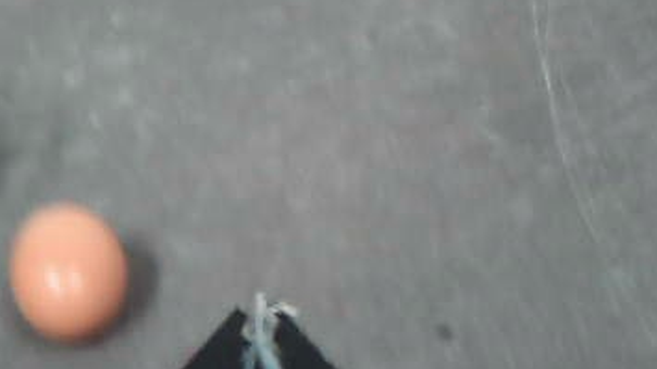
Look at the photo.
Operator: Please check if the egg near (69, 266)'s width goes beyond 2.2 centimeters. True or false?
Robot: true
Operator: What is the distance between the camera and the egg near (69, 266)? Measure in cm.
Robot: 30.5 centimeters
